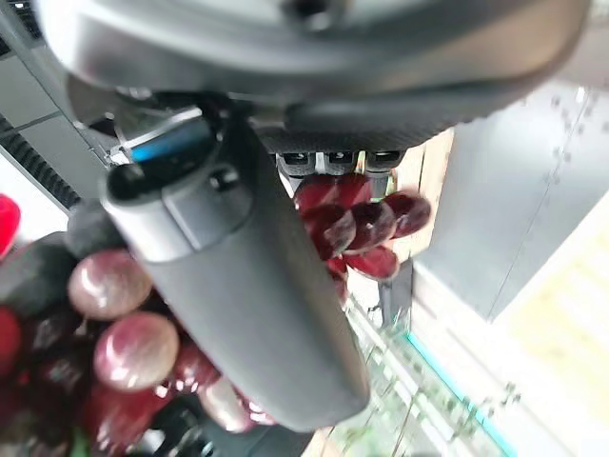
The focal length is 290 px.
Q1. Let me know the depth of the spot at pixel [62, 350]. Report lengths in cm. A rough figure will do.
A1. about 8 cm

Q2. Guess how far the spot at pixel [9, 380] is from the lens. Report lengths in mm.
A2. about 76 mm

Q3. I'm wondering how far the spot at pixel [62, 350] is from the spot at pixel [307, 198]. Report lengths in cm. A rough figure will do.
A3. about 10 cm

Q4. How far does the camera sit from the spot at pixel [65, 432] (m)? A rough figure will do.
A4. about 0.08 m

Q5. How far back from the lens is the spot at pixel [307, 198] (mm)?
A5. about 124 mm

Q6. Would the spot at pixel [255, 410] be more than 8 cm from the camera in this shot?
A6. yes

